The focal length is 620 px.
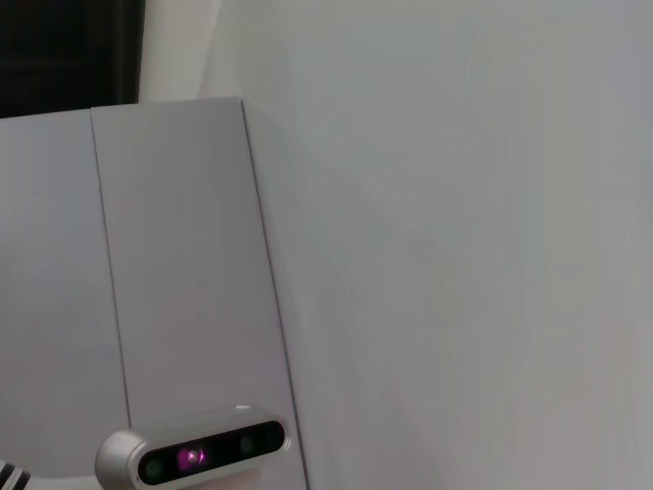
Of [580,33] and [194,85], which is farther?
[194,85]

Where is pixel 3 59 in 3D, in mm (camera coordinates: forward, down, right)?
(3129, -938, -1656)

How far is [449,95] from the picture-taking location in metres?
0.49

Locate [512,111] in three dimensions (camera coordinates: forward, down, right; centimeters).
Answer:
(42.2, -9.1, 12.2)

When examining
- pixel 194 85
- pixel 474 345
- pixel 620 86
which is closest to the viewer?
pixel 620 86

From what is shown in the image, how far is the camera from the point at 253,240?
3.109ft

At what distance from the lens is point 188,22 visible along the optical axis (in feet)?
4.19

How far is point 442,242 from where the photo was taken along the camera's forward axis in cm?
52.4

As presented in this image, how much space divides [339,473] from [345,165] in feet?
1.34

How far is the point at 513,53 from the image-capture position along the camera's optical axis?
415mm

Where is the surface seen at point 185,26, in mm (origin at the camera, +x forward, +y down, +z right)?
(1301, -460, -310)

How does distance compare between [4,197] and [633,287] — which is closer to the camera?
[633,287]

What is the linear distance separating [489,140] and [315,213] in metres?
0.36

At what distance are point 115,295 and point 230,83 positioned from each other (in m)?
0.42

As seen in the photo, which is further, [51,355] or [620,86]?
[51,355]

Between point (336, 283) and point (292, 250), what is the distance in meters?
0.15

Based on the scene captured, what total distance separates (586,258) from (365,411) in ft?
1.29

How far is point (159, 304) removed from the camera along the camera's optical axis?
2.906 feet

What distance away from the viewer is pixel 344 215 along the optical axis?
2.301ft

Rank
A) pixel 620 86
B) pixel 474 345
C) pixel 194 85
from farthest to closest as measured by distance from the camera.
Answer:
pixel 194 85 → pixel 474 345 → pixel 620 86

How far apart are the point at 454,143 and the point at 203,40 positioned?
83.4 cm

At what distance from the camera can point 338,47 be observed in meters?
0.66

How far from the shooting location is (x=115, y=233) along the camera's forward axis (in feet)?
2.91
